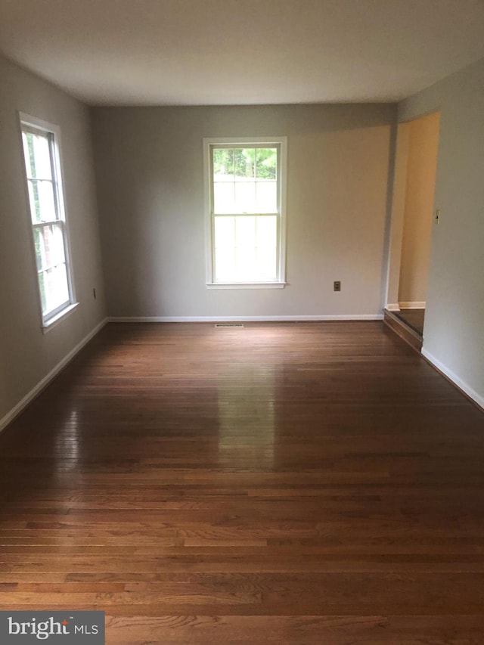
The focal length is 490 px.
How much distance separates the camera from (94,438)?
3.18 metres

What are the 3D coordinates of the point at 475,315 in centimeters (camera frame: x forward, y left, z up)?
(362, -172, 5)

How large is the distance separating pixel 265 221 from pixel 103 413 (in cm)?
307

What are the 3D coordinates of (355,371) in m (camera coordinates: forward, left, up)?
(4.26, -0.99, -0.43)

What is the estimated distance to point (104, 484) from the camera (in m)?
2.67

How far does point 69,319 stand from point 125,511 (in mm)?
2573

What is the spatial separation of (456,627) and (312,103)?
16.0ft

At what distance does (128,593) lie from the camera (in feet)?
6.36

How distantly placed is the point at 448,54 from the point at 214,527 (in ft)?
10.9

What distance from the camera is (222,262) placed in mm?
5797

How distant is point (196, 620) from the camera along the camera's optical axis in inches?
71.9

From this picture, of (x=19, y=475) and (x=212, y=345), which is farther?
(x=212, y=345)

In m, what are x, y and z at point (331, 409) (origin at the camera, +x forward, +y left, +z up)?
(3.54, -0.65, -0.63)

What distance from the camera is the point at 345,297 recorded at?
5832 mm

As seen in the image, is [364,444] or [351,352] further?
[351,352]

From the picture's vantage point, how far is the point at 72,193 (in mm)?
4734

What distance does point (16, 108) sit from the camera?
3525 millimetres

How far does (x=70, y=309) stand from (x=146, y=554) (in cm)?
295

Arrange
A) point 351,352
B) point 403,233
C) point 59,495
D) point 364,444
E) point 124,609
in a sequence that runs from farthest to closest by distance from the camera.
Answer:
point 403,233, point 351,352, point 364,444, point 59,495, point 124,609

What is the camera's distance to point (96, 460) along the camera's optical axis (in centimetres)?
291

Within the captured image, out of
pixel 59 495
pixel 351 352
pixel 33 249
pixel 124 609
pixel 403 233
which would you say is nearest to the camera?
pixel 124 609

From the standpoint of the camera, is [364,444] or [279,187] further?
[279,187]

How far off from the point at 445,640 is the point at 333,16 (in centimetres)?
284
